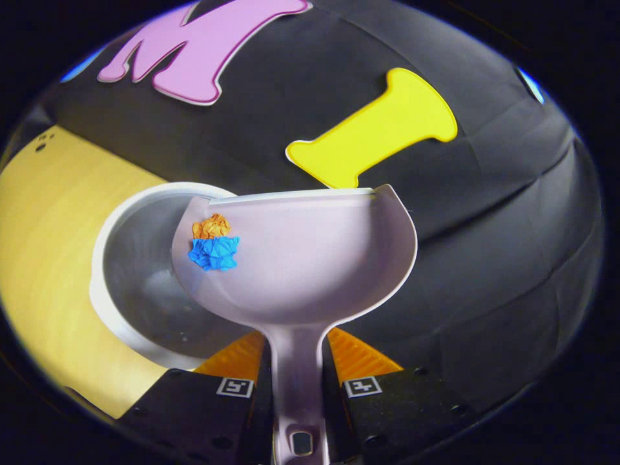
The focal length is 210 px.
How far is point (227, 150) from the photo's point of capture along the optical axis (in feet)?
1.20

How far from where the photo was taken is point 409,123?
0.30 m

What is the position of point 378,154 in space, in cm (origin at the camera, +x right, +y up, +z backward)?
(13.3, 17.2, -35.9)

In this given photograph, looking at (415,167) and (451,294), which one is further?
(451,294)

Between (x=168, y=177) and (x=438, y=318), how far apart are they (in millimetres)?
1087

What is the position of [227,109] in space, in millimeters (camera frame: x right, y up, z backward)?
(-143, 255, -290)

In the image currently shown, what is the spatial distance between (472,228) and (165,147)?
0.88 meters

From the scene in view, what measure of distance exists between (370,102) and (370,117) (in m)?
0.03

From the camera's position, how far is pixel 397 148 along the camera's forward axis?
1.132 ft

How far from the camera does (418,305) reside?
62.9 cm

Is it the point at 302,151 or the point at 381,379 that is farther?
the point at 302,151

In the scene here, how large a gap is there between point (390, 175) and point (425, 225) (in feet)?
0.69

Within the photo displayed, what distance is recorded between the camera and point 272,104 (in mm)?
289

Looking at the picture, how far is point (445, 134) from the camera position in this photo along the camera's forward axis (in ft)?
1.00

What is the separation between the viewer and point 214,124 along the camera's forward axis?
31.4 cm

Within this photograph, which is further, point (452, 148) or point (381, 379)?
point (452, 148)

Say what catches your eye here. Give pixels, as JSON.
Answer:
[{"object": "orange scrap", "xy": [211, 227]}, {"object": "garbage bin", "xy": [104, 272]}]

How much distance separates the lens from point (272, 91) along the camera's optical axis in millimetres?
268
